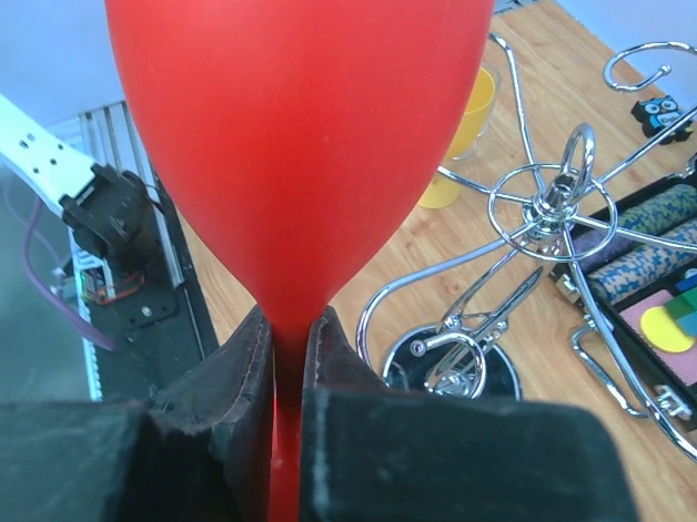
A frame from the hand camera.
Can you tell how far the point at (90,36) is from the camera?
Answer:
Around 0.641 meters
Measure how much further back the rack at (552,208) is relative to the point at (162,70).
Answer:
Around 0.150 meters
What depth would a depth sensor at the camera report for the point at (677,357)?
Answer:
Around 0.502 meters
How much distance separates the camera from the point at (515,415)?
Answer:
Around 0.034 meters
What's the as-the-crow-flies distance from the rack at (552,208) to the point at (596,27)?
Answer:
Around 0.728 meters
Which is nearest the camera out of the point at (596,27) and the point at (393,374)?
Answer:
The point at (393,374)
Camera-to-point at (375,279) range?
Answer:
Around 0.577 meters
